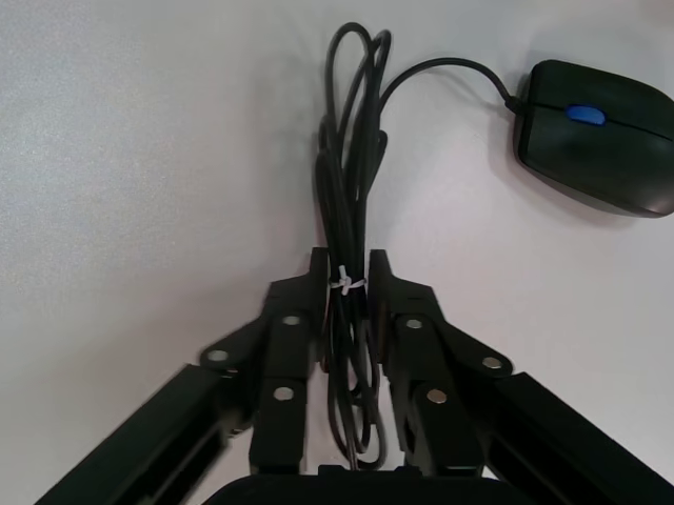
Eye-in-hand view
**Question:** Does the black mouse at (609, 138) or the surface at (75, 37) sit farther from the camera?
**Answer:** Probably the black mouse at (609, 138).

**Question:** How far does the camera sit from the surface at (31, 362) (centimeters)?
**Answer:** It's about 14.5 cm away.

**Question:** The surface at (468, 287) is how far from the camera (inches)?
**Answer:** 8.0 in or so.

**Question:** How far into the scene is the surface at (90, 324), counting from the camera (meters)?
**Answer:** 0.151 m.

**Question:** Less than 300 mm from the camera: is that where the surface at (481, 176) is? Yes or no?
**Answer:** yes

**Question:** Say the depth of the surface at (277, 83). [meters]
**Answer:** Close to 0.174 m.

